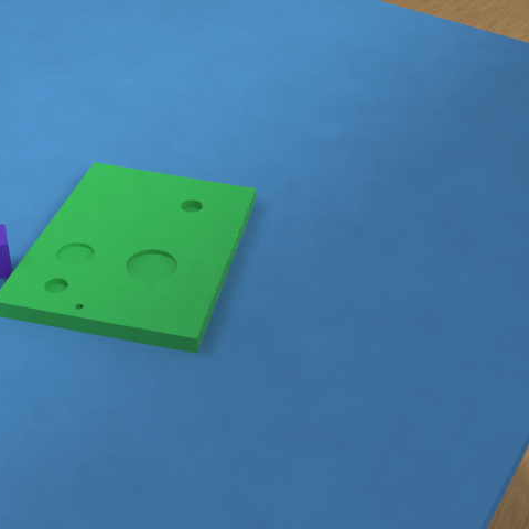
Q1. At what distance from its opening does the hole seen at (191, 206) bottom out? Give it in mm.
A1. 8

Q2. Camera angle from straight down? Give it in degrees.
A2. 52

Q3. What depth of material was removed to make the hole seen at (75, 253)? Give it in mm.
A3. 4

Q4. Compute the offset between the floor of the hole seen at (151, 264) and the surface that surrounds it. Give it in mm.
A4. 4

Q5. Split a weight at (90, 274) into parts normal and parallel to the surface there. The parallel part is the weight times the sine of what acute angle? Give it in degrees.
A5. 0

